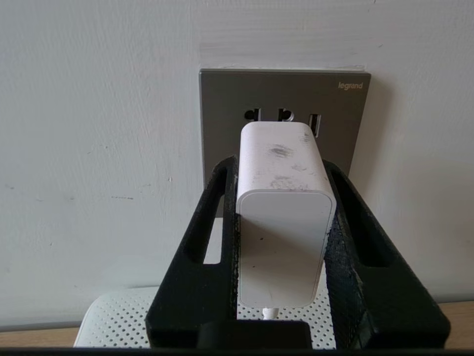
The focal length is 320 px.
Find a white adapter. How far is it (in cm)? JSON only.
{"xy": [284, 222], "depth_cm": 10.0}
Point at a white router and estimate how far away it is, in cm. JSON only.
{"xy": [116, 321], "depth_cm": 21.5}
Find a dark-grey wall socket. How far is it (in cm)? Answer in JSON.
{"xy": [229, 99], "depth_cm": 16.3}
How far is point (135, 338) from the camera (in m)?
0.211
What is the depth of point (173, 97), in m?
0.168
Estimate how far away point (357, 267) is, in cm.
7.9
